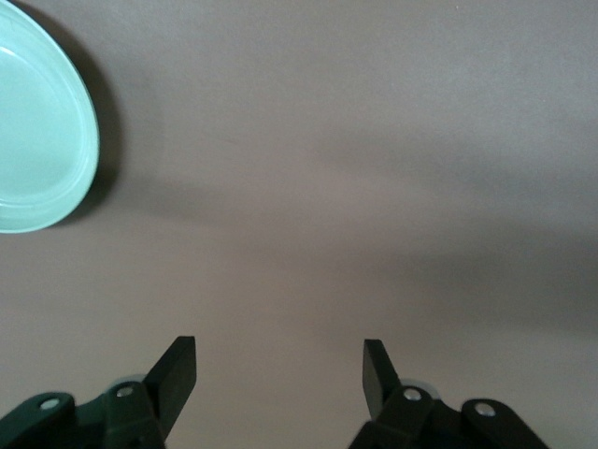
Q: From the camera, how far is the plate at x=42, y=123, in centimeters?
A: I'd say 31.3 cm.
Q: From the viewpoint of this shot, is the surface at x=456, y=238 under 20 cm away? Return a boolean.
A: false
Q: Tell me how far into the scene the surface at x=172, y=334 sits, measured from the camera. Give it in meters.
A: 0.403 m.
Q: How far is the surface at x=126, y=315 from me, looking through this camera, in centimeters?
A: Roughly 39.3 cm from the viewpoint.
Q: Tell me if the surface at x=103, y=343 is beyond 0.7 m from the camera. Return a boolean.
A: false
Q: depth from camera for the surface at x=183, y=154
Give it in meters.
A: The depth is 0.329 m.
